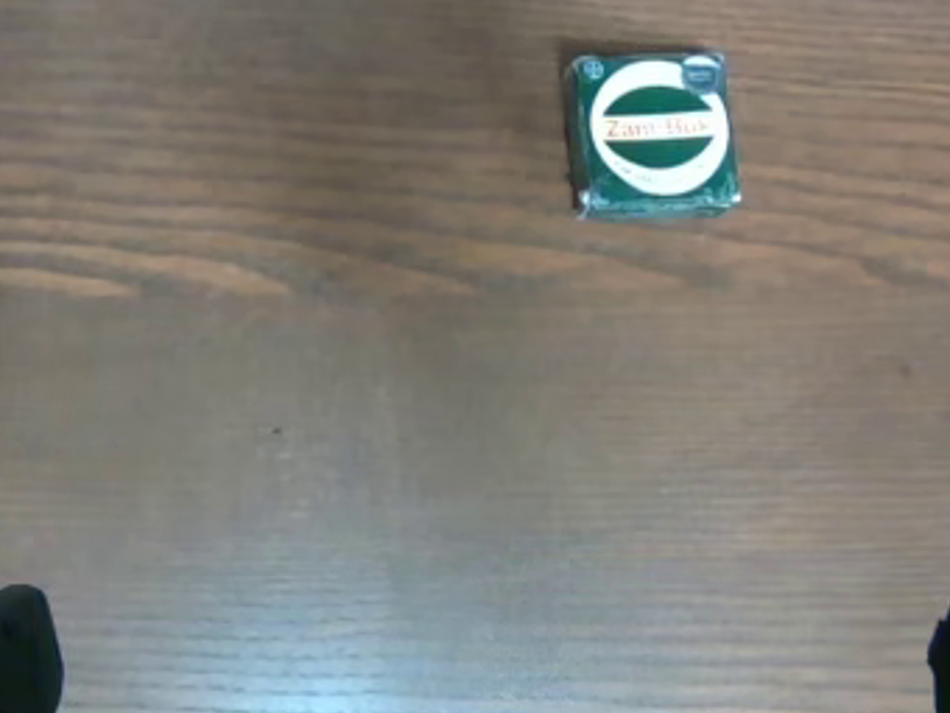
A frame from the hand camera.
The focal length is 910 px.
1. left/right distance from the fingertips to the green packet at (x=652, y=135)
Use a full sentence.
Relative to the jaws, the side-to-side position of the green packet at (x=652, y=135) is 2.6 inches to the right.
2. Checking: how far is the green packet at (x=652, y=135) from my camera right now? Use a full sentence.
From the viewpoint of this photo, the green packet at (x=652, y=135) is 14.2 inches away.
